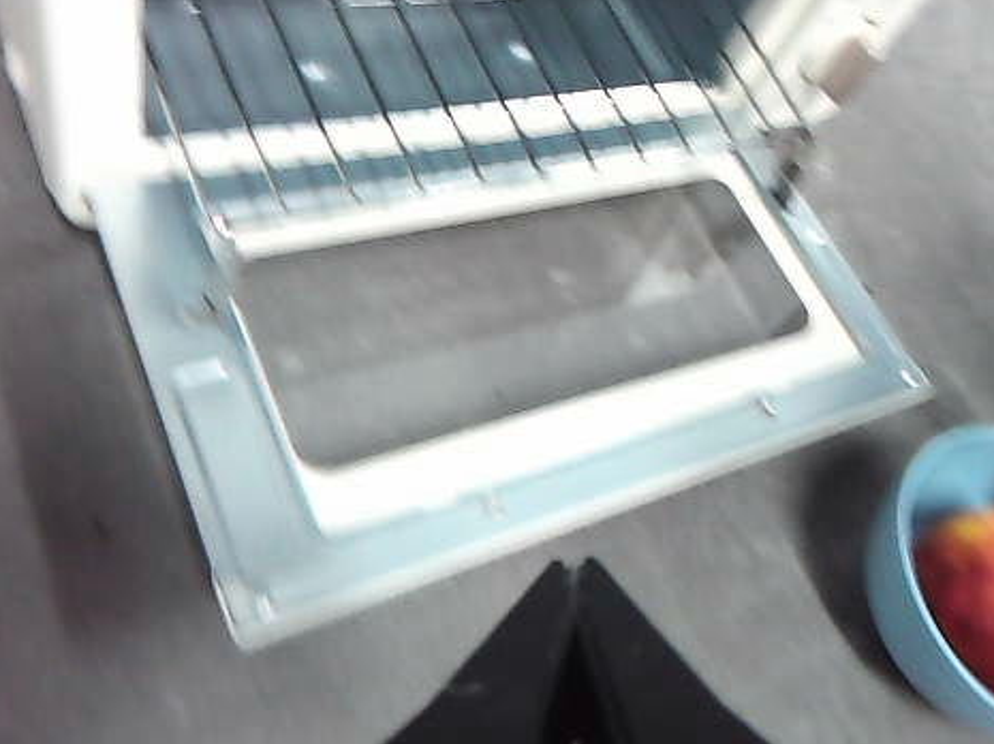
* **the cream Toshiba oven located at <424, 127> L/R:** left
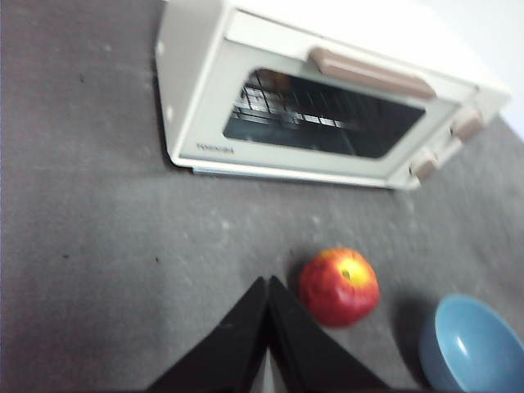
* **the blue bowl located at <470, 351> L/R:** right
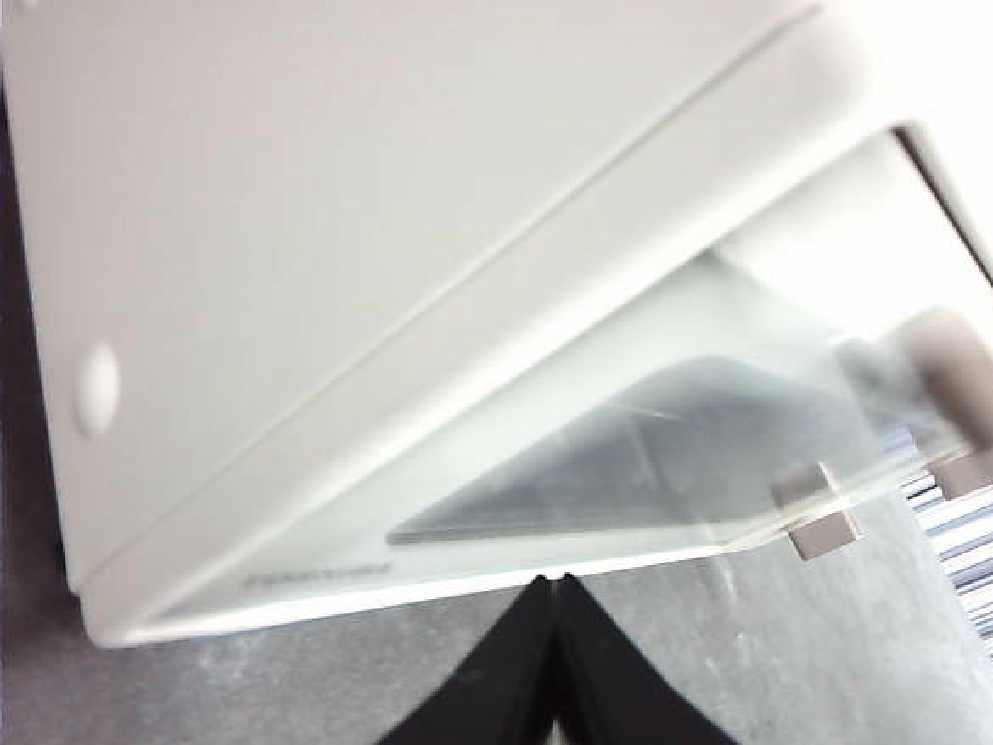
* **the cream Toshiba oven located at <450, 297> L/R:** left
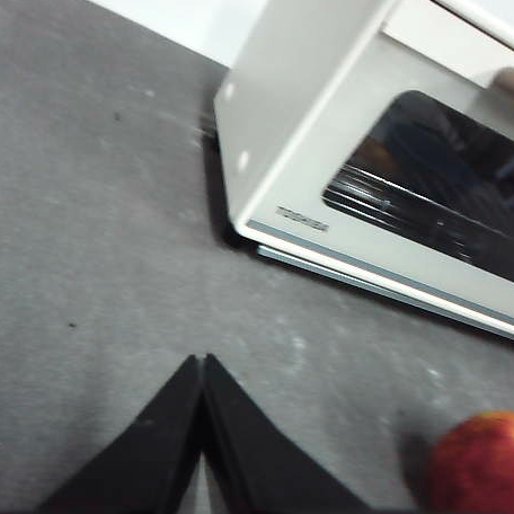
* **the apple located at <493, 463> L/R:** right
